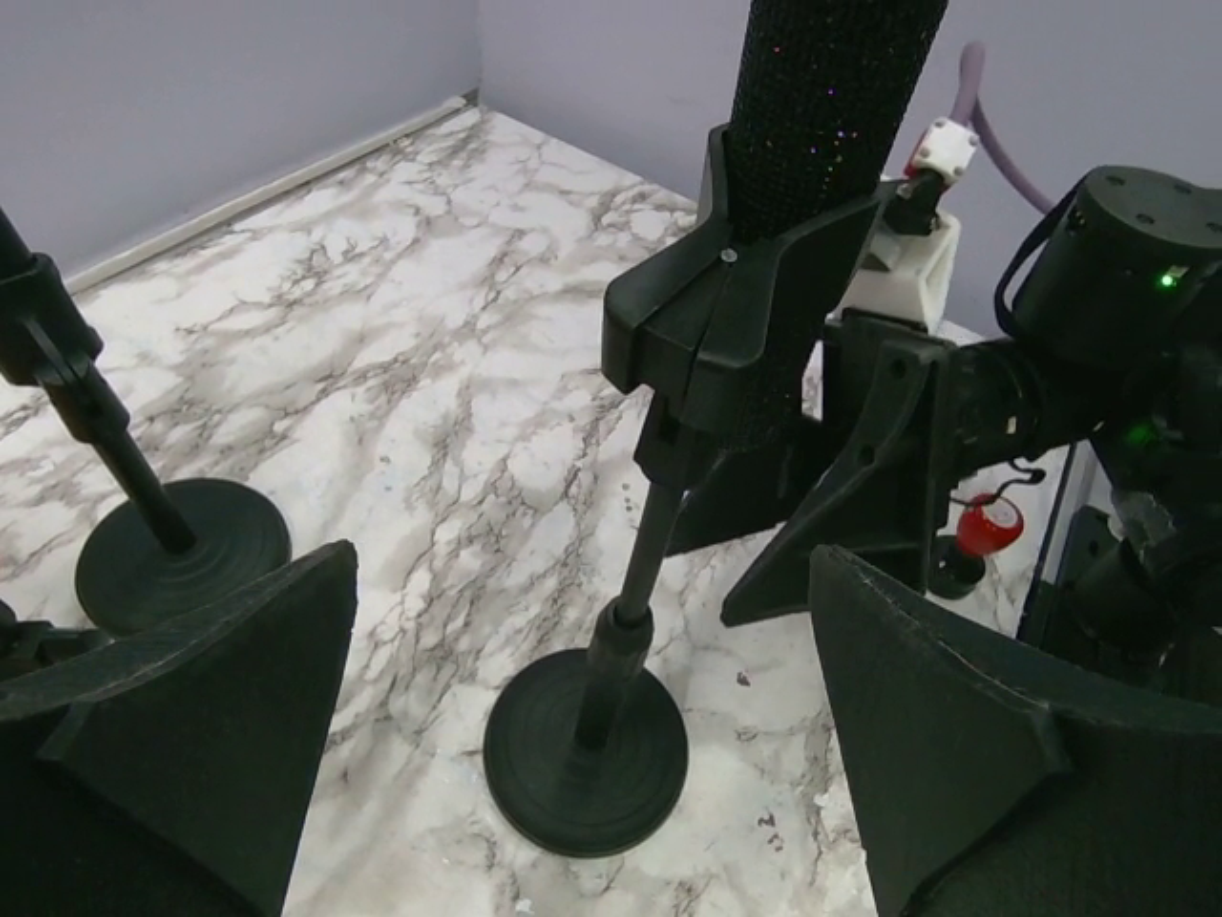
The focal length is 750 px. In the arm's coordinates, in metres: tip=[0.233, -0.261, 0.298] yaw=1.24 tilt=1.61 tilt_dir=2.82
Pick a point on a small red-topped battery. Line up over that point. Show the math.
Small red-topped battery: at (986, 524)
Going straight down, the gripper lands at: (522, 901)
Gap right in the picture ≈ 0.265 m
Gap up in the picture ≈ 0.196 m
Picture right, in the arm's axes = (cos(yaw), sin(yaw)) = (cos(1.24), sin(1.24)) = (0.325, 0.946)
Picture up, in the arm's axes = (-sin(yaw), cos(yaw)) = (-0.946, 0.325)
Move = gap right × picture right + gap up × picture up = 0.265 × (0.325, 0.946) + 0.196 × (-0.946, 0.325) = (-0.099, 0.314) m
Goal = tip + move = (0.233, -0.261) + (-0.099, 0.314) = (0.134, 0.053) m
Distance to move = √((-0.099)² + 0.314²) = 0.329 m
Lined up to begin with (within 0.02 m)? 0.329 ≥ 0.02, so no
